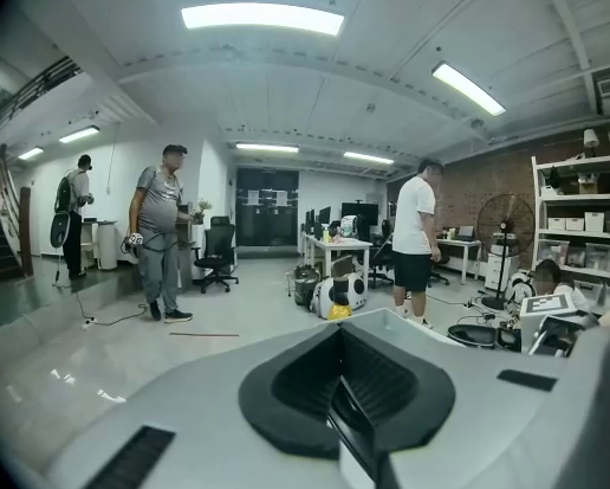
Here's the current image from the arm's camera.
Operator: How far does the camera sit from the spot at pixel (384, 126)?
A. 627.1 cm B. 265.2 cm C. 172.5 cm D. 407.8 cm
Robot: B
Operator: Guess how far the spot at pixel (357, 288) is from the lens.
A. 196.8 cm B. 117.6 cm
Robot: A
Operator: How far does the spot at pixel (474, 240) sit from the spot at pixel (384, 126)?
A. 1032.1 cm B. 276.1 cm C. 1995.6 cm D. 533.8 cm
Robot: B
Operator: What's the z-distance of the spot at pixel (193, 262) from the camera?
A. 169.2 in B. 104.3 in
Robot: B
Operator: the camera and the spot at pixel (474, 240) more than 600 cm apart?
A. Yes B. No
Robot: B
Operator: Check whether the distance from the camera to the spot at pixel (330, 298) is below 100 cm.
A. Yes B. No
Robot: B
